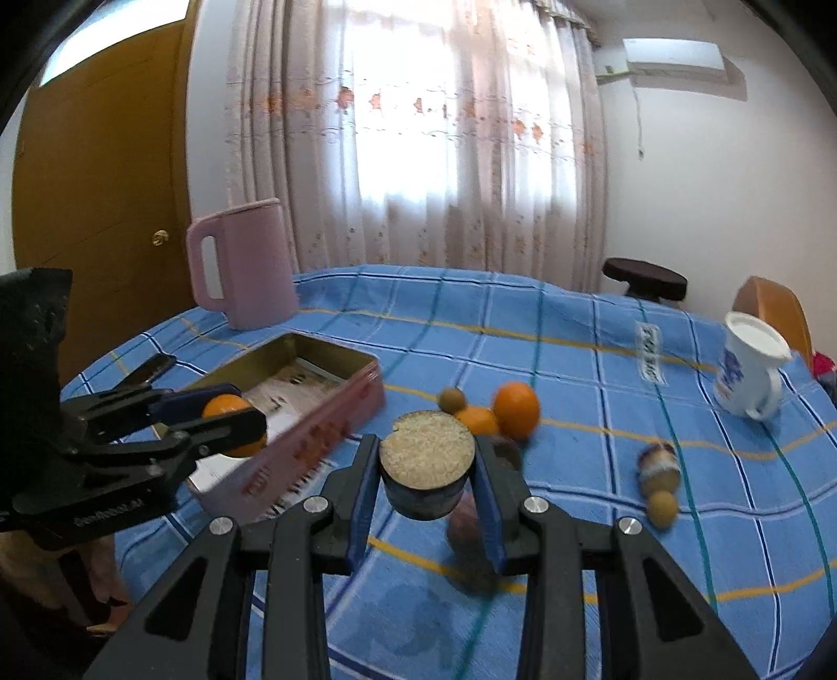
depth reading for the phone	15.2 in
the orange @ (516,402) camera distance	9.6 in
est. distance the phone @ (161,362) to the orange @ (516,402)	20.0 in
the orange @ (516,402) est. width	1.4 in
